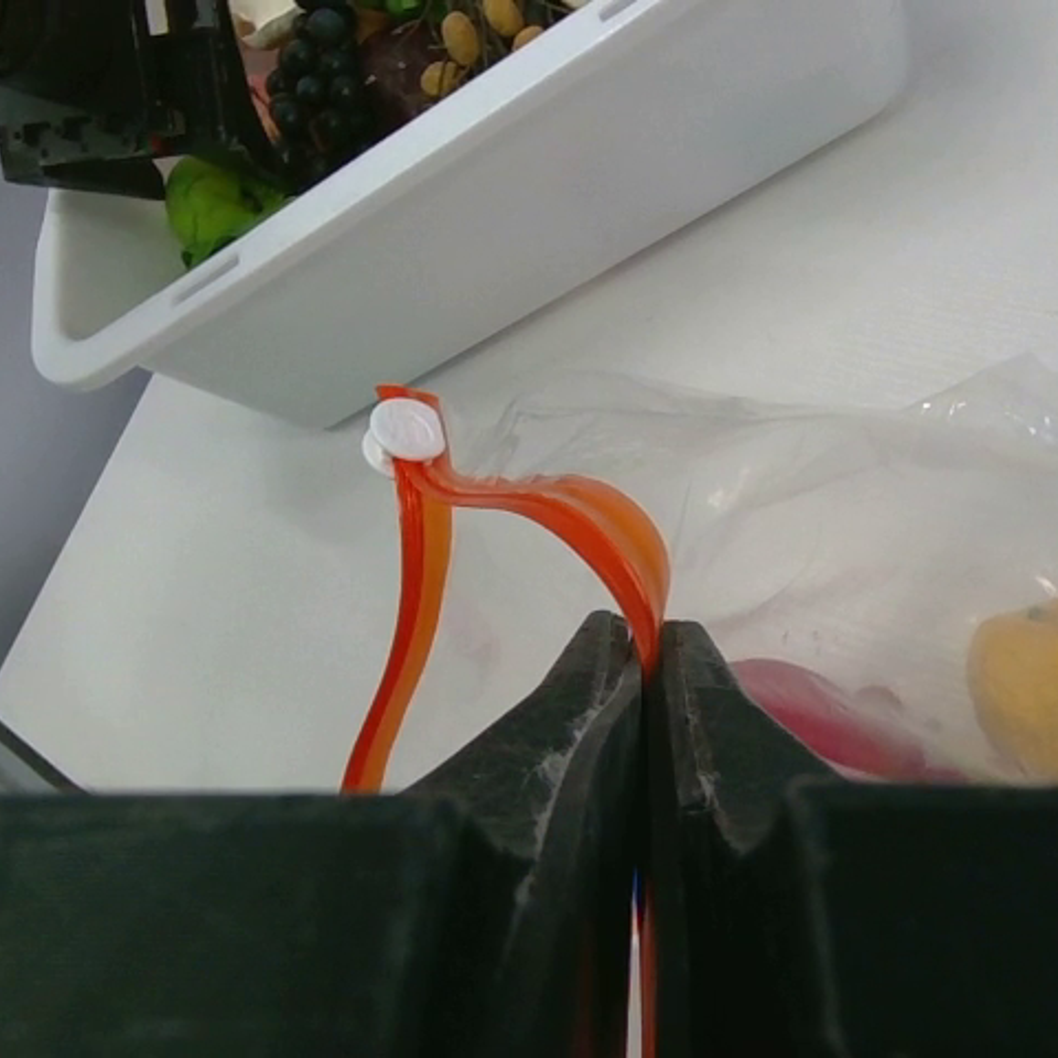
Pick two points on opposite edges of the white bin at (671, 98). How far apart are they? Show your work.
True span ≈ 40.5 cm
Opposite edges: (36, 363), (904, 55)
Apparent span = sqrt((904 - 36)^2 + (363 - 55)^2) = 921 px
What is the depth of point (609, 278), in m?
0.481
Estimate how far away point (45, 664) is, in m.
0.592
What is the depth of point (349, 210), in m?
0.362
